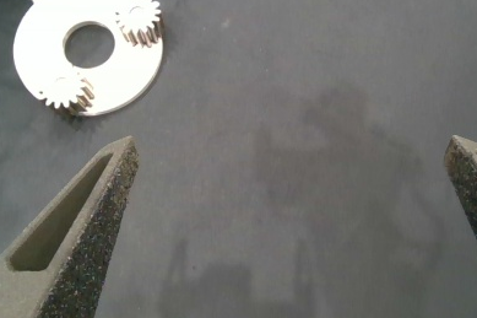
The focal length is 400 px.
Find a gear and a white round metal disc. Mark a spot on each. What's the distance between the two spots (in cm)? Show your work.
Gear: pixel (141, 15), depth ~ 37.1 cm
White round metal disc: pixel (83, 3), depth ~ 38.6 cm
Difference across the image ~ 6.3 cm
Depth difference = 38.6 - 37.1 = 1.5 cm
Total distance = sqrt(difference across the image**2 + depth difference**2) = sqrt(6.3**2 + 1.5**2) = 6.5 cm
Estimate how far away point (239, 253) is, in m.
0.352
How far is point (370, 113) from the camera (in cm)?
38.6
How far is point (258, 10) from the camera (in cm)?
40.4
